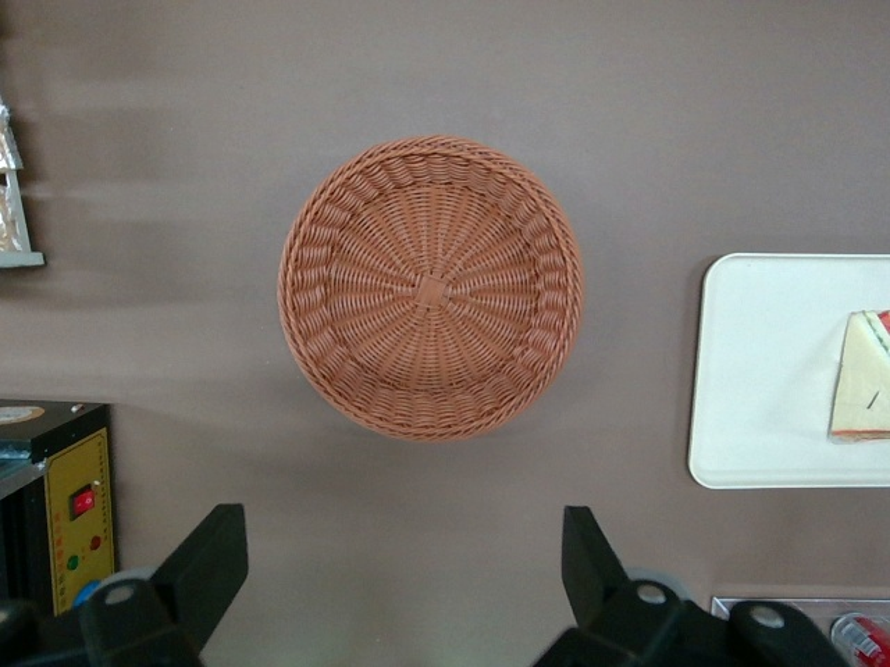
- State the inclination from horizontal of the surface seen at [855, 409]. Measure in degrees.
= 84
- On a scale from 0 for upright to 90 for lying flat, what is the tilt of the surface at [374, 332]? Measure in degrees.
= 88
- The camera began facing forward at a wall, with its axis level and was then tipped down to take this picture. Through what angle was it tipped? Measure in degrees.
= 82
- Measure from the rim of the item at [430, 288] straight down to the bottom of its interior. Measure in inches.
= 1.9
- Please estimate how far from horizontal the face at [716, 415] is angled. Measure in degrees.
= 0
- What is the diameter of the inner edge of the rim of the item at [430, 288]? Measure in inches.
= 10.8
